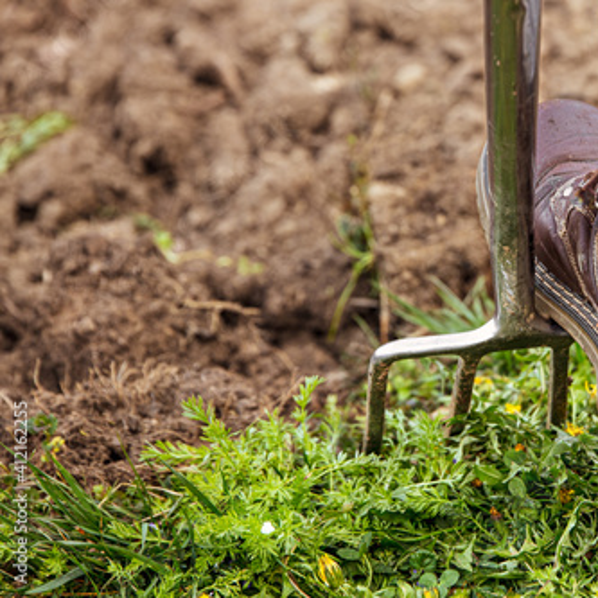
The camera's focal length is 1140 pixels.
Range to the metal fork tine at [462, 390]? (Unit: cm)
73.4 centimetres
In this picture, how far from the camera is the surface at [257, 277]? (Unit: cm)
94.0 centimetres
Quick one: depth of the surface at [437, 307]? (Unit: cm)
90.4 centimetres
